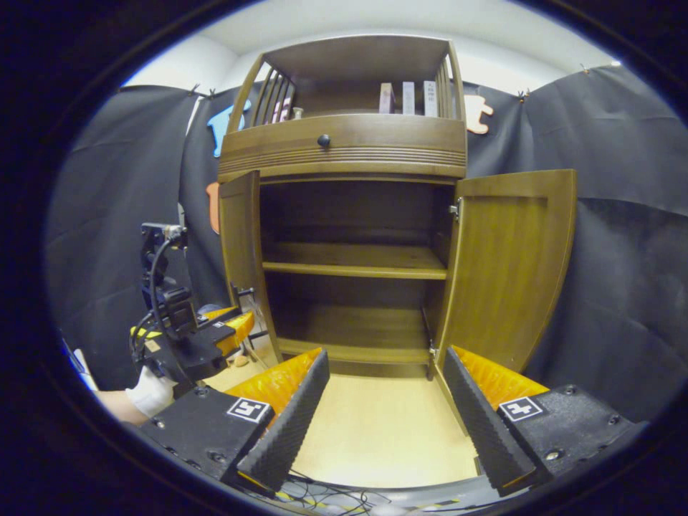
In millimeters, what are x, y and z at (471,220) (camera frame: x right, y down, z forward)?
(221, -77, 349)

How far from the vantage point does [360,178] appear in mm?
427

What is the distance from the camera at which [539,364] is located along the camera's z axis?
0.680 meters

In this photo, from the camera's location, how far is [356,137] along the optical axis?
403mm

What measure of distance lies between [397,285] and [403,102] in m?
0.763

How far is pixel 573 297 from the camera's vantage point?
0.541 meters

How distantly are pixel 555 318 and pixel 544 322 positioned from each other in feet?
2.912

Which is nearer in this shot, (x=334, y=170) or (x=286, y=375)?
(x=286, y=375)

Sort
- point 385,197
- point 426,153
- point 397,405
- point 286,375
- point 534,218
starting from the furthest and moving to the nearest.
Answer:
point 385,197, point 397,405, point 426,153, point 534,218, point 286,375

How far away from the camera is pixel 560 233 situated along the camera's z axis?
0.142 meters

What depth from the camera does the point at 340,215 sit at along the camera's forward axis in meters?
0.845

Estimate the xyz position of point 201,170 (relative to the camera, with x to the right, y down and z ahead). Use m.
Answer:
(-0.726, -0.480, 0.883)

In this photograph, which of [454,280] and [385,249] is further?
[385,249]

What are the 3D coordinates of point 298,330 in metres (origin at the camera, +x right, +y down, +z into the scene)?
(-0.162, 0.274, 0.732)

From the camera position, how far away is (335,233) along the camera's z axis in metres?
0.866

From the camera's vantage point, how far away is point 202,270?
1.020 metres

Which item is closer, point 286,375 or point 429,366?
point 286,375

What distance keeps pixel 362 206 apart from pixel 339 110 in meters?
0.462

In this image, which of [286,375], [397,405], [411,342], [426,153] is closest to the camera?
[286,375]

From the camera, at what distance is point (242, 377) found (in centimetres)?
59.3

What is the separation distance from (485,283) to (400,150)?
32.2 cm

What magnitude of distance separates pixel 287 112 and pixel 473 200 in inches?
31.33

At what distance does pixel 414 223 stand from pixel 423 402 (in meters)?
0.678
